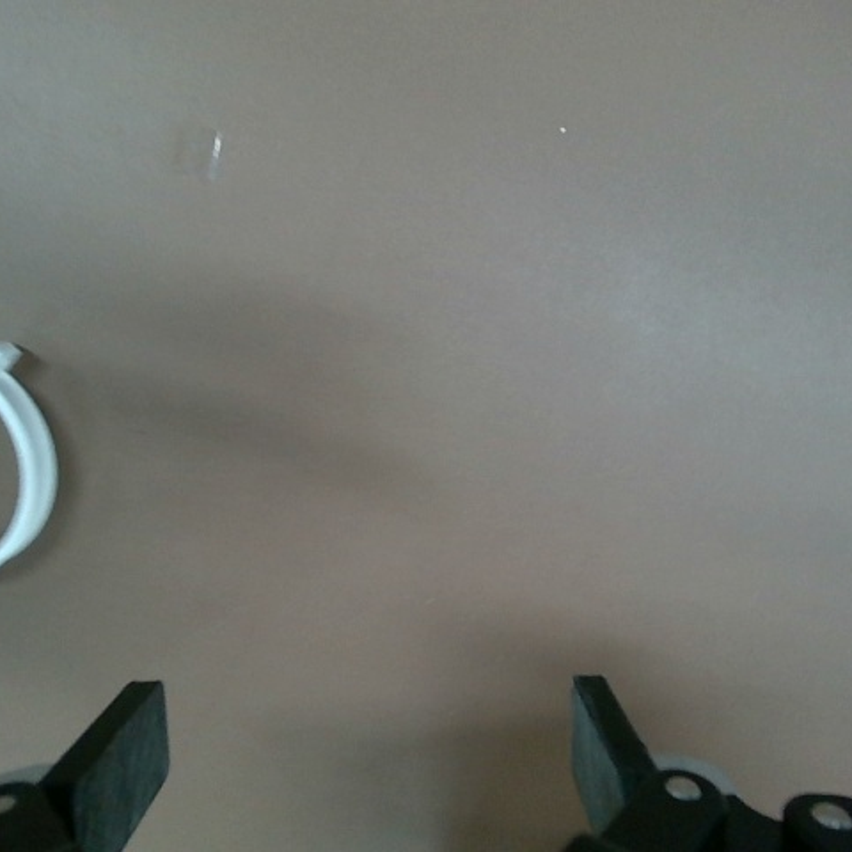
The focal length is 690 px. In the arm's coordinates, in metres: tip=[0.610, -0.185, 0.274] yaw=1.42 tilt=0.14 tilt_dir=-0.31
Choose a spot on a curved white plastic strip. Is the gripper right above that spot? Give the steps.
Curved white plastic strip: at (38, 485)
Where the gripper would land: (407, 435)
Gap right in the image ≈ -0.232 m
Gap up in the image ≈ -0.024 m
Image right, in the arm's axes = (cos(yaw), sin(yaw)) = (cos(1.42), sin(1.42)) = (0.150, 0.989)
Image up, in the arm's axes = (-sin(yaw), cos(yaw)) = (-0.989, 0.150)
Move = gap right × image right + gap up × image up = -0.232 × (0.150, 0.989) + (-0.024) × (-0.989, 0.150) = (-0.011, -0.233) m
Goal = tip + move = (0.610, -0.185) + (-0.011, -0.233) = (0.599, -0.418) m
Length of the move = √((-0.011)² + (-0.233)²) = 0.233 m
Lined up (within 0.02 m)? 0.233 ≥ 0.02, so no
